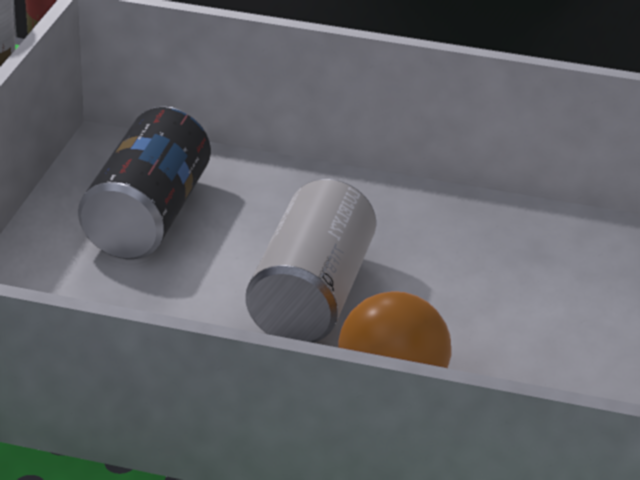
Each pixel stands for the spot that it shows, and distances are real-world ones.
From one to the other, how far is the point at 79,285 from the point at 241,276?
0.118 metres

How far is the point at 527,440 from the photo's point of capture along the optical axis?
1049mm

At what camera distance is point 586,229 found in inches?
54.41

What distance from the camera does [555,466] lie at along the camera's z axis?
1.054m

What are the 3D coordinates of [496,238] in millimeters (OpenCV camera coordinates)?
(134, -1, 1368)

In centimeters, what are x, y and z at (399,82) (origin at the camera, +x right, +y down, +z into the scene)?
(6.2, -12.2, 139.3)

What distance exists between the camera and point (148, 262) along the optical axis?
1.328m

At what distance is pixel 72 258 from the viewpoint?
132.9cm

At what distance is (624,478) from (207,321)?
0.351 m

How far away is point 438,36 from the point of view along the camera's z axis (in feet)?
11.287

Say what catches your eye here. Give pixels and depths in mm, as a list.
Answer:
- can (145, 183): 1302 mm

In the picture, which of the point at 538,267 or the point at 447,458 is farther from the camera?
the point at 538,267

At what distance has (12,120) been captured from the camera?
52.60 inches

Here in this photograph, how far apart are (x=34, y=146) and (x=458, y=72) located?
332 millimetres

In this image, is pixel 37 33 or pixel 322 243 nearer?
pixel 322 243

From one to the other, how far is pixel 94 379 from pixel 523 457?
0.880 feet

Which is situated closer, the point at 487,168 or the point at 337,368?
the point at 337,368

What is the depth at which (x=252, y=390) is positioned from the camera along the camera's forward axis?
3.553ft
